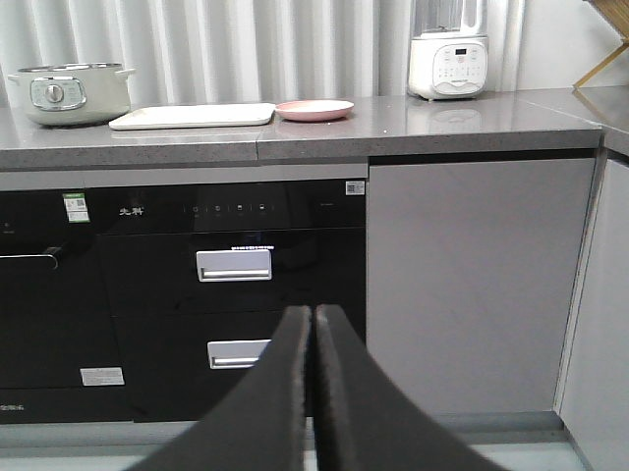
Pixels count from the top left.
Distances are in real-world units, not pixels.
Straight-line distance, pixel (166, 192) to pixel (440, 329): 688 millimetres.
The actual distance between pixel (429, 436) and pixel (278, 202) is close to 970 millimetres.
From the lens, pixel (78, 133) is about 1096 millimetres away.
The estimated distance from pixel (78, 133) to pixel (297, 420) is 1172 millimetres.
Pixel (440, 329) sits 1144 millimetres from the camera.
Seen from the camera, pixel (429, 436) lies at a depth of 67 millimetres.
From the viewpoint of this photo, pixel (321, 209) is 1036 millimetres away.
